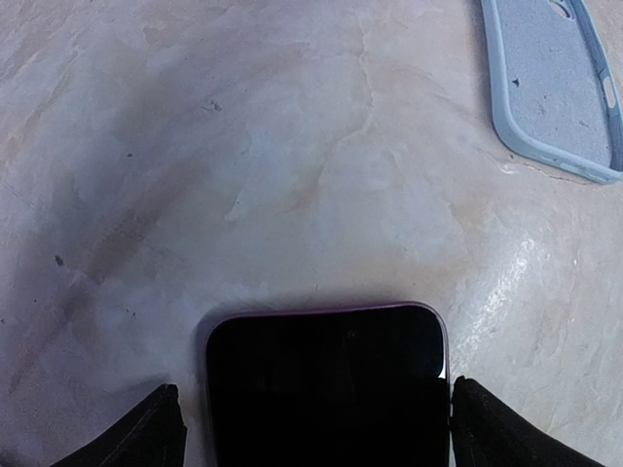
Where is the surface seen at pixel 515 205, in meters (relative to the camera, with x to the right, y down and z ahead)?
(0.075, -0.010, 0.112)

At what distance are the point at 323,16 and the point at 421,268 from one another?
111 millimetres

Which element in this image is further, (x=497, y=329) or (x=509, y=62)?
(x=509, y=62)

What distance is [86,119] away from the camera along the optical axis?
116 millimetres

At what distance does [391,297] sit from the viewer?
105 millimetres

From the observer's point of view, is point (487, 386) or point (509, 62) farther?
point (509, 62)

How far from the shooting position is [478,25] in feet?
0.428

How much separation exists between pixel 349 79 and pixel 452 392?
117 millimetres

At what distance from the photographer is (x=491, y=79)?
0.398ft

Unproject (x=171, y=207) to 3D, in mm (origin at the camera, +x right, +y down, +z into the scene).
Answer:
(-47, -9, 109)

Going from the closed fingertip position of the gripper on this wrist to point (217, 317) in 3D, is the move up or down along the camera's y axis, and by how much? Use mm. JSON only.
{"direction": "up", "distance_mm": 25}

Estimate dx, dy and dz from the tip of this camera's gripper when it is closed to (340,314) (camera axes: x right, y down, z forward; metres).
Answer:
(0.007, -0.028, 0.001)

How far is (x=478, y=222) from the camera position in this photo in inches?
4.36

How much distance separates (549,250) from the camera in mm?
109

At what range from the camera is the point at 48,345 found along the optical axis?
3.85 inches

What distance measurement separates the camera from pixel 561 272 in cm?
10.8

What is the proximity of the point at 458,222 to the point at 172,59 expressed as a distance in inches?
5.03

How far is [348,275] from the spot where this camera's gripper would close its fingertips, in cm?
4.1

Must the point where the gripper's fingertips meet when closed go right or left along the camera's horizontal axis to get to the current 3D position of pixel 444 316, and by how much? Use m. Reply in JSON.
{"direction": "right", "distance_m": 0.042}

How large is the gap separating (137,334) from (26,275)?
0.058 metres

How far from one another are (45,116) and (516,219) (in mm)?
202

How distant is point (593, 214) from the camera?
0.371 feet

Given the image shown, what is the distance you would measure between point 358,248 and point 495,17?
0.415 ft

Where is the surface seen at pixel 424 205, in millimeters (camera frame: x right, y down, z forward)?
(38, -9, 111)
